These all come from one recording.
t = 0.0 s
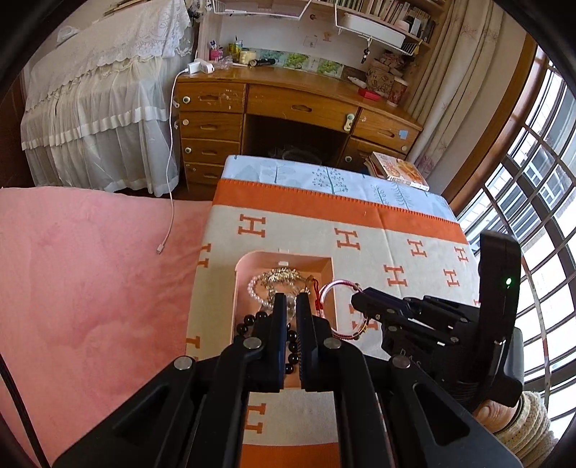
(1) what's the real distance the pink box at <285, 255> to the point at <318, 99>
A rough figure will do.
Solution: 82 cm
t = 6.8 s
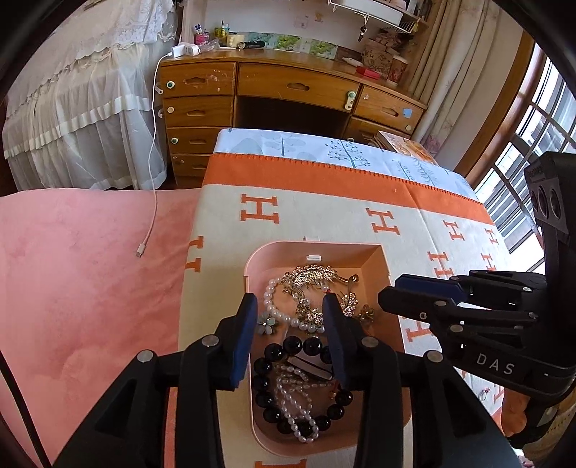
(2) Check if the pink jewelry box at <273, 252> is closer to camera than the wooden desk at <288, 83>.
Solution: Yep
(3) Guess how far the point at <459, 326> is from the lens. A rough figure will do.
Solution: 8 cm
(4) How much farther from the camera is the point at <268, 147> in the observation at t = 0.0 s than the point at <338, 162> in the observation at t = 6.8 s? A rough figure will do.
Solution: 89 cm
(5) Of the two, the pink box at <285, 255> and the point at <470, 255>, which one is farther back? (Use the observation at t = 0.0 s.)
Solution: The point at <470, 255>
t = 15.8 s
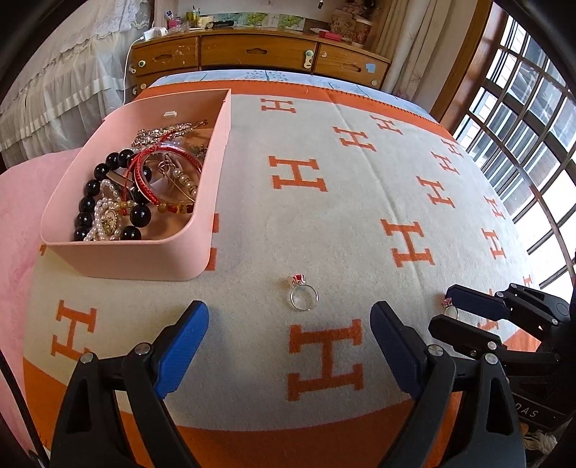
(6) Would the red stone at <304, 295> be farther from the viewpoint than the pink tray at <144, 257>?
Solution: Yep
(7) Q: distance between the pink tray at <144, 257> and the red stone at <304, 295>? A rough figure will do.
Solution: 9 cm
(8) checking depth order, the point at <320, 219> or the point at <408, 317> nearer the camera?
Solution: The point at <408, 317>
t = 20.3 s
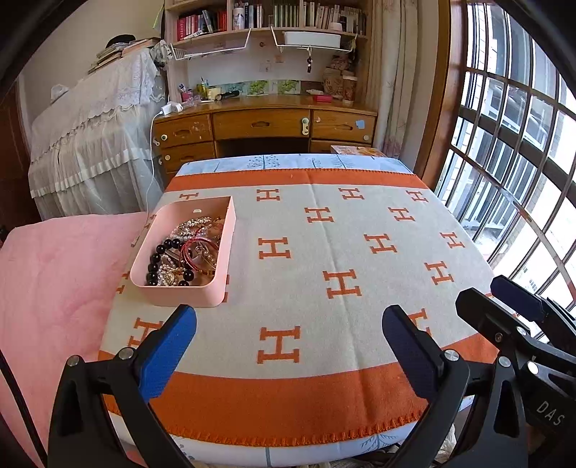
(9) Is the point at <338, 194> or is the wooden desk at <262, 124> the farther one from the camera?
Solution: The wooden desk at <262, 124>
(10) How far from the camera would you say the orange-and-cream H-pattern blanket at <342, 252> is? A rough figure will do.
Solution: 33 cm
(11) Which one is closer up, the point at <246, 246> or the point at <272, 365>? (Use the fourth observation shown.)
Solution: The point at <272, 365>
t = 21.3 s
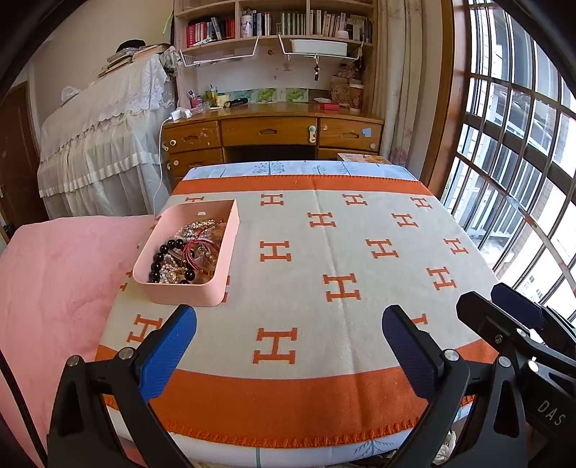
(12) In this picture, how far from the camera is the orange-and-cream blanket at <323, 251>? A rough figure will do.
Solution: 33 cm
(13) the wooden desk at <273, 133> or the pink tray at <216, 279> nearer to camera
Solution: The pink tray
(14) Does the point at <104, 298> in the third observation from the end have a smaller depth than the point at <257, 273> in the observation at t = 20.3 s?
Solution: Yep
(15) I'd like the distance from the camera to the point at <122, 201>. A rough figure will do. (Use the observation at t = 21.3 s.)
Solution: 115 cm
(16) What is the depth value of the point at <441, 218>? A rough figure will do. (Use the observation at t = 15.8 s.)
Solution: 19 cm
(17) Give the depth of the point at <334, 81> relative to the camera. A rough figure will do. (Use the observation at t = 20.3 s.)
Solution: 110 cm
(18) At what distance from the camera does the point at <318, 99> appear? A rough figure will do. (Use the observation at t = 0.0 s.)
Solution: 80 cm
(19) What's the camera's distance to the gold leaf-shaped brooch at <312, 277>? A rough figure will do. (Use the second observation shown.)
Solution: 22 cm
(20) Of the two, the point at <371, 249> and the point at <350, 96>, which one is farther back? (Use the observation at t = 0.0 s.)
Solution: The point at <350, 96>
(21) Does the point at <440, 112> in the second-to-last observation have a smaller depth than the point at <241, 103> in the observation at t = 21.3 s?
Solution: Yep
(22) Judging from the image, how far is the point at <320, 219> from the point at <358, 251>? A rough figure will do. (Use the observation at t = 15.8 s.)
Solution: 4 cm
